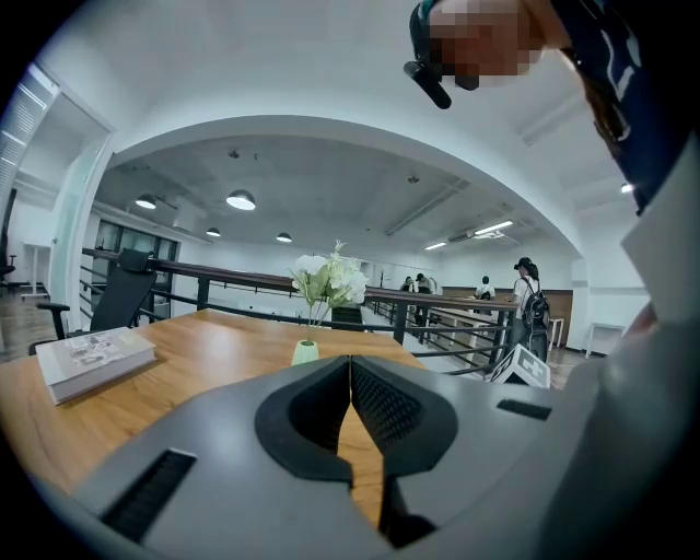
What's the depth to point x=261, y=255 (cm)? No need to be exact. Approx. 692cm.
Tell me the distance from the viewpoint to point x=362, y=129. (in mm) Approx. 1023mm.
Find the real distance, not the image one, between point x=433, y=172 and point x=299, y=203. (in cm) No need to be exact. Approx. 425cm.
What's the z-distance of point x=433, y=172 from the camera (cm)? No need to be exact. Approx. 316cm.
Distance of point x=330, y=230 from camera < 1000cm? Yes.
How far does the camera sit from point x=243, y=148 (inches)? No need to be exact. Approx. 105in.
